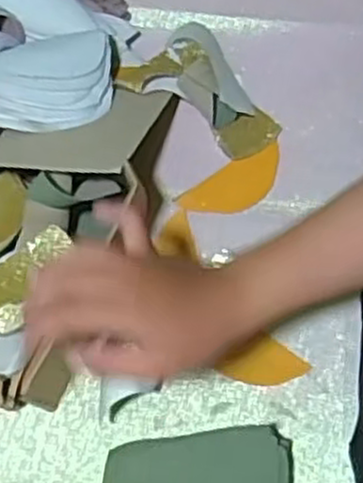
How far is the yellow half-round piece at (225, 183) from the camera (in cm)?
67.2
